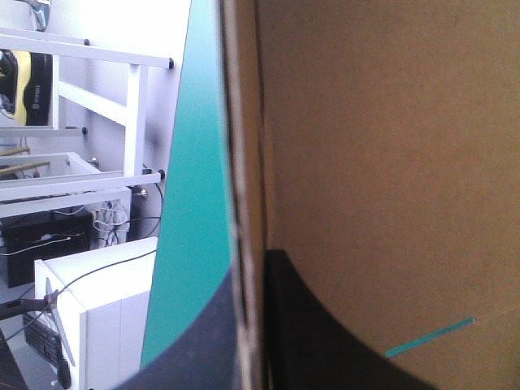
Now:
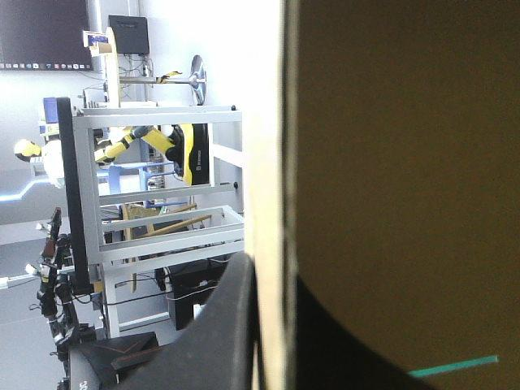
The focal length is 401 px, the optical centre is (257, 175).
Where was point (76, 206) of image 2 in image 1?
out of view
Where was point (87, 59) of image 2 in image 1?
out of view
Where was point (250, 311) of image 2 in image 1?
on the gripper
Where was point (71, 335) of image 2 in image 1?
out of view
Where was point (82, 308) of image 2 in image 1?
out of view
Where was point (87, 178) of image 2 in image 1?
out of view
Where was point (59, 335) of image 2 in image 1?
out of view
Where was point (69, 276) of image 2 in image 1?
out of view
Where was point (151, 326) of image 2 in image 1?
out of view
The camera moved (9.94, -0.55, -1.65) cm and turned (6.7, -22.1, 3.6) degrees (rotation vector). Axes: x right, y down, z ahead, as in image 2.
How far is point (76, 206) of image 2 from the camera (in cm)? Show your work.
Match in image 1: out of view, so can't triangulate
Estimated depth ~ 156.8 cm
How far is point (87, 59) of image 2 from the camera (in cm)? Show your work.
Match in image 1: out of view, so can't triangulate
Estimated depth ~ 366.5 cm
